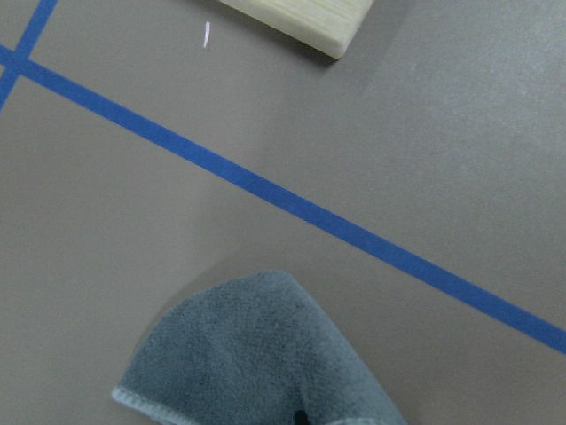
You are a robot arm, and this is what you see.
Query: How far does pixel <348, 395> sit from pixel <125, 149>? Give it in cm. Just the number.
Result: 16.6
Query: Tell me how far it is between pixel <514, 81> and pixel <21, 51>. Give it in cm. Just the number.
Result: 27.0
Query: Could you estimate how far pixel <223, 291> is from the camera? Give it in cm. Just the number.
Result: 20.9
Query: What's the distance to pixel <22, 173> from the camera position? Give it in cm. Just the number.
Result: 22.8
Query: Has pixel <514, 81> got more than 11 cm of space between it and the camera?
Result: yes
